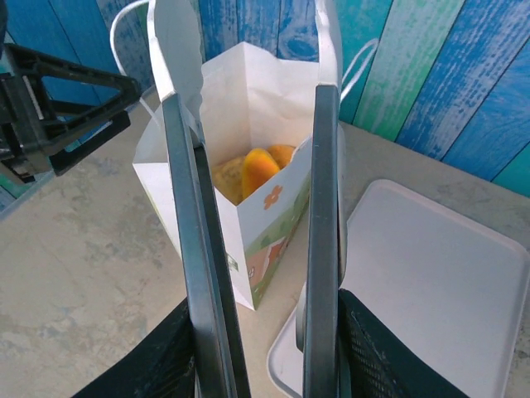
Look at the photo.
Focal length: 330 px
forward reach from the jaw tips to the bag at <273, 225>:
21 cm
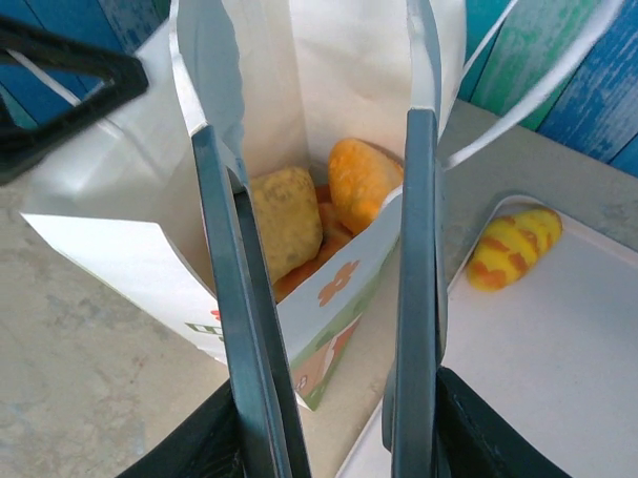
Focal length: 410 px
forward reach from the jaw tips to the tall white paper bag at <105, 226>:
7 cm
